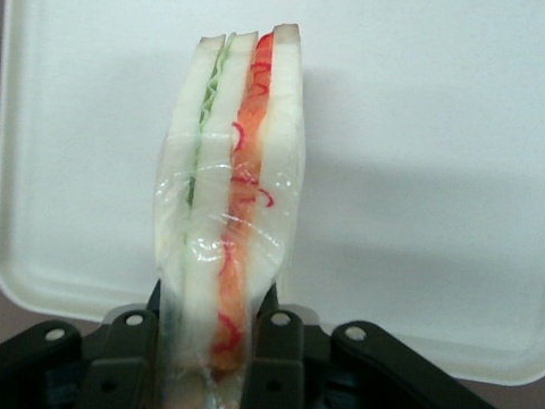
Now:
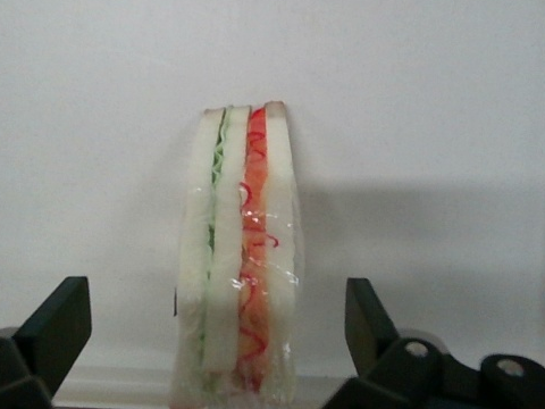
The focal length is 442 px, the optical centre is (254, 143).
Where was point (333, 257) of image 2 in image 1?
[371, 223]
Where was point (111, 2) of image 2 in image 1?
out of view
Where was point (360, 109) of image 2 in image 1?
[418, 95]
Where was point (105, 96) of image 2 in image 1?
[185, 51]
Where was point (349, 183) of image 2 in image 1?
[396, 160]
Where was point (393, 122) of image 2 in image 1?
[445, 110]
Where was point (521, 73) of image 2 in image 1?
out of view
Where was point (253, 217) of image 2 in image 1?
moved
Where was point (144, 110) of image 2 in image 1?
hidden
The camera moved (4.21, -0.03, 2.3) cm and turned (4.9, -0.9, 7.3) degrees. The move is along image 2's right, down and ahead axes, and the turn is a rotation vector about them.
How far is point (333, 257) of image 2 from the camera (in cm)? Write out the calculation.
In image 1: (371, 223)
Lens distortion: small
Without the rotation = (371, 223) rotated by (-4.9, 0.9, -7.3) degrees = (393, 247)
Disparity in x = 393 - 333 = 60 px
Pixels from centre = 393 - 254 = 139 px
Depth = (focal length · move right - pixels from centre · move ahead) / disparity = (442 · 4.21 - 139 · 2.3) / 60 = (1860.82 - 319.7) / 60 = 1541.12 / 60 = 25.7 cm
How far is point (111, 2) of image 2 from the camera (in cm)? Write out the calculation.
In image 1: out of view, so can't triangulate
Estimated depth ≈ 25.0 cm
